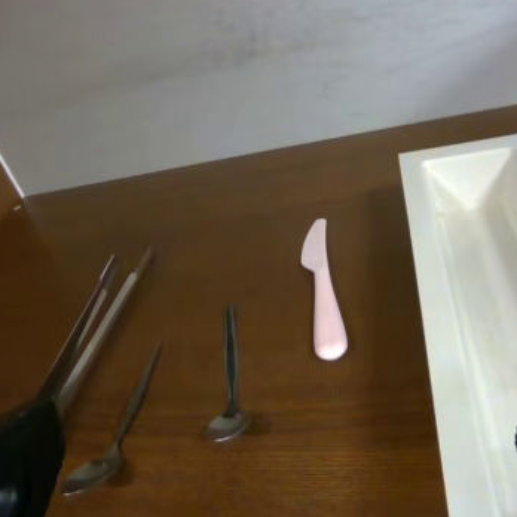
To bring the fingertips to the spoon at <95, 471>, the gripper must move 0.12 metres left, 0.17 metres down and 0.12 metres forward.
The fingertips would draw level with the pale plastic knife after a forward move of 0.19 metres.
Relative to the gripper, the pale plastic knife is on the right.
